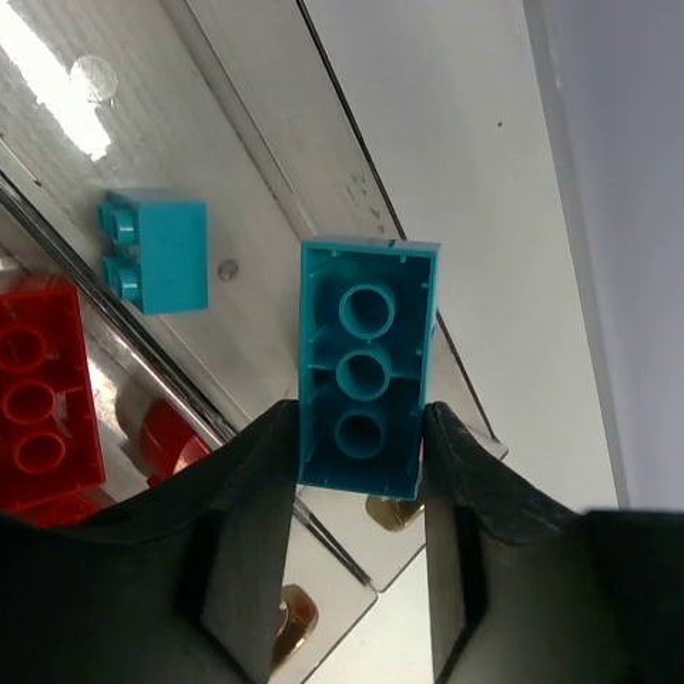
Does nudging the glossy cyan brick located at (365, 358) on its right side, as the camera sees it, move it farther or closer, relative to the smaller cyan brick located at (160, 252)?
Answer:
closer
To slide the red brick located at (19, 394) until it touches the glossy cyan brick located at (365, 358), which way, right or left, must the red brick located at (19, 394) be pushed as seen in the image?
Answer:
right
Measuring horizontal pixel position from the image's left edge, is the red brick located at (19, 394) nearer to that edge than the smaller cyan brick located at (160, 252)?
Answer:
yes
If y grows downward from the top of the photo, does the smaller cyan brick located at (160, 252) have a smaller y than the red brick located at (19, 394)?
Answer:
yes
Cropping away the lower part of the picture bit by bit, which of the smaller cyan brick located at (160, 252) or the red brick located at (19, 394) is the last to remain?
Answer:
the smaller cyan brick
